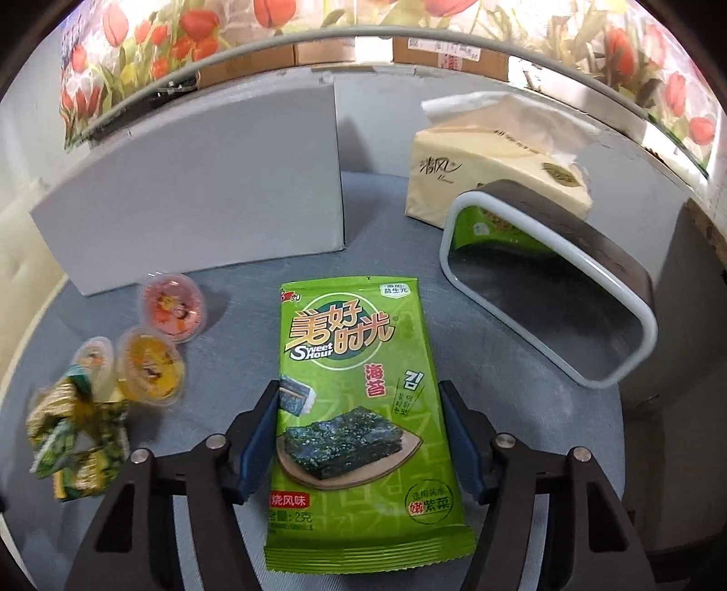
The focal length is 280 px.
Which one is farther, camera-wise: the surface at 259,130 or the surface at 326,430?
The surface at 259,130
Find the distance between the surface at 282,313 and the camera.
13.5 cm
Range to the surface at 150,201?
13.7 cm
